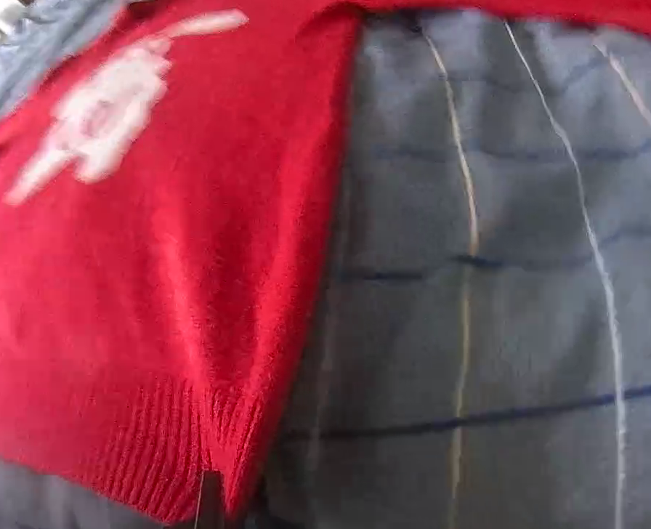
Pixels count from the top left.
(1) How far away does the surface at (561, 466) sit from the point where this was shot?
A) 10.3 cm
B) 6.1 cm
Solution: A
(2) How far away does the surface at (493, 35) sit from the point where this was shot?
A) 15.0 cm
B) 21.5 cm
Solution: B
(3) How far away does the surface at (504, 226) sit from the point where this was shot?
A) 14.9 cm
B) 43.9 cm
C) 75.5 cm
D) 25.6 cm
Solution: A
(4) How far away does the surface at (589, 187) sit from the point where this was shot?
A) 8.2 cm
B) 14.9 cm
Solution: B
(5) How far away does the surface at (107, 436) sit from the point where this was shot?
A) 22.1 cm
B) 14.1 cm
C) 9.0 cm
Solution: B
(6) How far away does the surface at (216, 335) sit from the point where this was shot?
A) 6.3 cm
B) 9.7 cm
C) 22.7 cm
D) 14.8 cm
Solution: D
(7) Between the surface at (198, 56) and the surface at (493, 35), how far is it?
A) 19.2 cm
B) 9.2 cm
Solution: A
